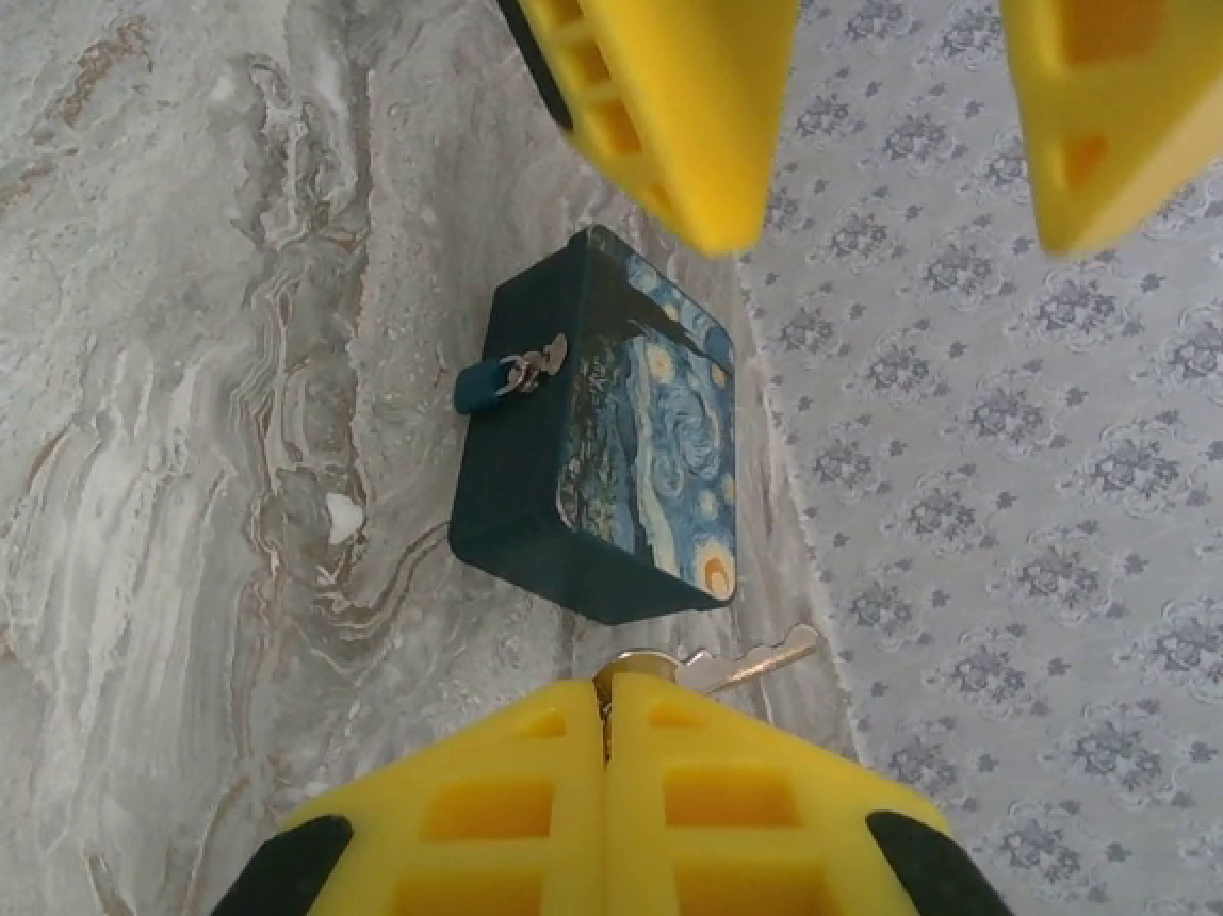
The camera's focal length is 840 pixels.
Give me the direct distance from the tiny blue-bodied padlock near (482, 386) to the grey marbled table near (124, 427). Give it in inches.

They're about 6.4 in apart.

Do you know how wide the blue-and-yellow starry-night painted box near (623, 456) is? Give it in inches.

I'd estimate 5.8 in.

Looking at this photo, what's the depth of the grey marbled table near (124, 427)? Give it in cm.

Approximately 29.6 cm.

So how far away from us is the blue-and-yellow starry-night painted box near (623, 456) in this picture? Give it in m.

Looks like 0.385 m.

